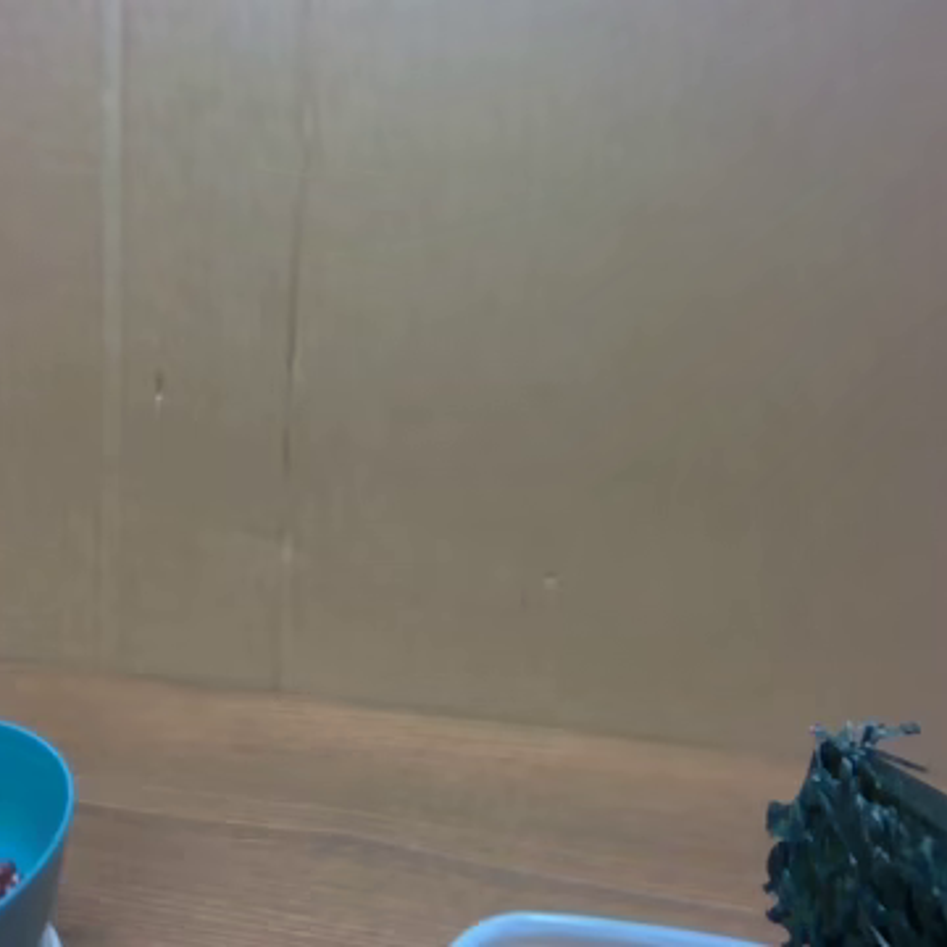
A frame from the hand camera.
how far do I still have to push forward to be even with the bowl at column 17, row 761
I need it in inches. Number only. 8.7
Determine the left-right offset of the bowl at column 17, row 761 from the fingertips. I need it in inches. 6.6 left
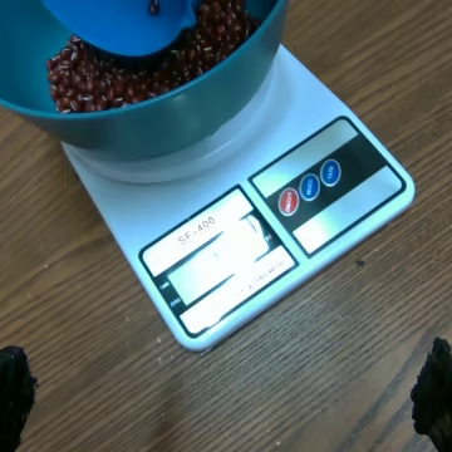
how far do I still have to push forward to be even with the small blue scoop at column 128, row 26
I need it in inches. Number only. 6.0
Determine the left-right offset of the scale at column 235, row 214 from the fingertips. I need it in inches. 0.1 right
